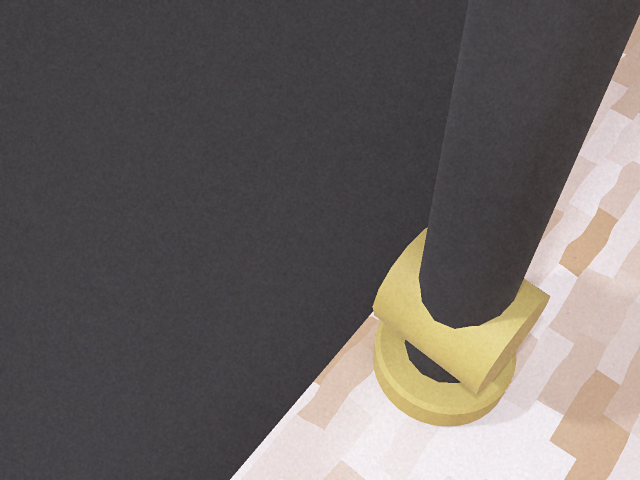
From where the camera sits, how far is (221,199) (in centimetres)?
171.6

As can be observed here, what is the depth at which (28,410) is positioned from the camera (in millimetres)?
1416

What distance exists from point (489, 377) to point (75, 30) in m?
1.861

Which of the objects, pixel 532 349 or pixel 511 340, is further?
pixel 532 349

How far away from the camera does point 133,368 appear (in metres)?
1.469

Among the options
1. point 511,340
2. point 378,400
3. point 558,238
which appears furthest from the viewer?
point 558,238

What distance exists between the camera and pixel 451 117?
0.362 meters

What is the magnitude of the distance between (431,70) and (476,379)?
1585mm

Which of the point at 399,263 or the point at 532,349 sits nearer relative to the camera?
the point at 399,263

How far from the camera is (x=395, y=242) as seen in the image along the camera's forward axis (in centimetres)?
165.3

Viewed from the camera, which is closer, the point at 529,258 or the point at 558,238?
the point at 529,258

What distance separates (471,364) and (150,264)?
120.9 centimetres

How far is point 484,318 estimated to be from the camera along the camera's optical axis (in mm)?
487

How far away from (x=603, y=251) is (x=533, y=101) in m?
0.435

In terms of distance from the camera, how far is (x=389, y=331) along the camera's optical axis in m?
0.606

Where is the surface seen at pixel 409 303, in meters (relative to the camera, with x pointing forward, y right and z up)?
(0.518, 0.064, -0.045)

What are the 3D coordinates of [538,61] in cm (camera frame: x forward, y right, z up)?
(28.8, 8.7, 7.1)

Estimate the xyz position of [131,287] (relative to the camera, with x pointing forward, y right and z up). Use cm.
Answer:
(157.6, -41.0, -10.3)

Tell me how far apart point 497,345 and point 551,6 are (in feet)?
0.902

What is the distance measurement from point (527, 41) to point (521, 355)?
404mm

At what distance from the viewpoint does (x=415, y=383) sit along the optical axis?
0.580 meters

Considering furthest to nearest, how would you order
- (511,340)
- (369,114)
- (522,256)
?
(369,114) > (511,340) > (522,256)

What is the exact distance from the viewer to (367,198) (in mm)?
1723
